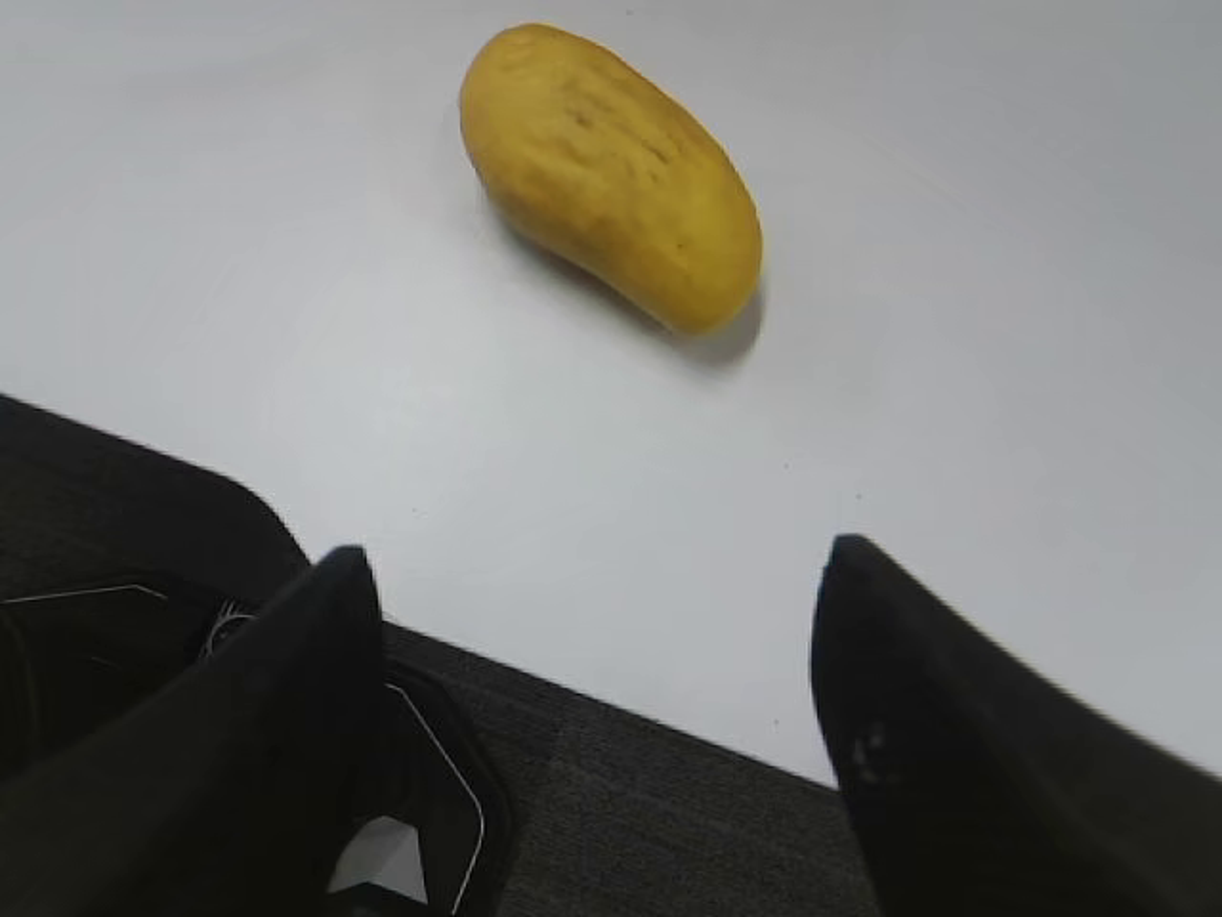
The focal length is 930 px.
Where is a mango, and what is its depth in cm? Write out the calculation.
Location: (611, 172)
Edges: (468, 69), (757, 291)
Span in pixels = √((757 − 468)² + (291 − 69)²) = 364 px
Actual span ≈ 11.1 cm
Distance from the camera = focal length × actual span ÷ span in pixels = 930 × 11.1 ÷ 364 = 28.4 cm
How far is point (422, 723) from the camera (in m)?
0.968
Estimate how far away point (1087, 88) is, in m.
0.339
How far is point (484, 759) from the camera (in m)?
1.019
